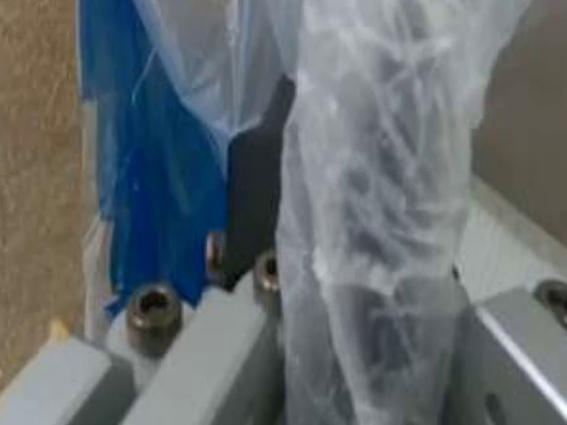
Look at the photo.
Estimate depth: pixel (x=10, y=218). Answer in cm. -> Around 34.8 centimeters.
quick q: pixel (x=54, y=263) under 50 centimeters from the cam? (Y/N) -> Y
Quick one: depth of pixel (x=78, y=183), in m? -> The camera is 0.360 meters from pixel (x=78, y=183).
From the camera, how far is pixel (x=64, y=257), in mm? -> It's 353 millimeters away.
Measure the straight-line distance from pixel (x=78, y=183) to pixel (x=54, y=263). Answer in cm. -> My estimate is 3.7 centimeters.
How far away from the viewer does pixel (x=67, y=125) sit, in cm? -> I'd estimate 36.1 centimeters.
